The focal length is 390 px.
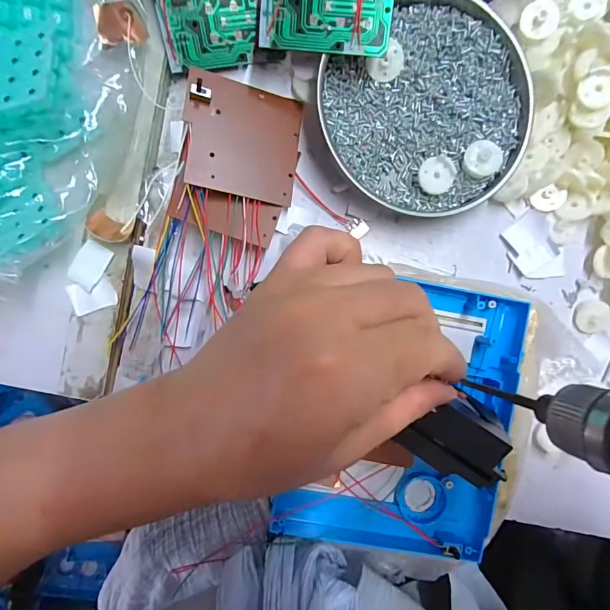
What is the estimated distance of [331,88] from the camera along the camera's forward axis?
0.827 ft

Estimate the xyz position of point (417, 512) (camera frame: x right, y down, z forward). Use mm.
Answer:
(71, 132, 245)

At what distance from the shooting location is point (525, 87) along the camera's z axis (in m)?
0.254

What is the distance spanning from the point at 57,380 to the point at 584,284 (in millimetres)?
366

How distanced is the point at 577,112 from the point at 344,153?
0.498ft

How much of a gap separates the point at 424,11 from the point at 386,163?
9.4 centimetres

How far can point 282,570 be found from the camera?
0.215 metres

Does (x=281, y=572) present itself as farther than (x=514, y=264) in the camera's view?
No

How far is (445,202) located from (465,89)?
0.074 metres

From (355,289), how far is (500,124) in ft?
0.632

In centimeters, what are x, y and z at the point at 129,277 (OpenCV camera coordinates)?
(-11.7, -1.8, 26.2)

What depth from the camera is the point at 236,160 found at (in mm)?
252

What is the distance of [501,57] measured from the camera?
25.5 centimetres

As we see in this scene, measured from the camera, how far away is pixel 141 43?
24.0 cm

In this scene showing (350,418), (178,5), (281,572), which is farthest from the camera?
(178,5)

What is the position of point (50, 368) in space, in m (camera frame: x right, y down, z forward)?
(-0.166, 0.041, 0.254)

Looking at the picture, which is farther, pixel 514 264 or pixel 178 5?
pixel 514 264

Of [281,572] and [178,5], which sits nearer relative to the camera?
[281,572]

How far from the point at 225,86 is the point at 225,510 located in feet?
1.062

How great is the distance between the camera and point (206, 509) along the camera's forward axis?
335mm

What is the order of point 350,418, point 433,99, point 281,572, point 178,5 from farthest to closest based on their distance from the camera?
point 433,99 > point 178,5 > point 281,572 > point 350,418

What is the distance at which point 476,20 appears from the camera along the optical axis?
9.86 inches

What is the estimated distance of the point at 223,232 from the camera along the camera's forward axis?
9.86 inches
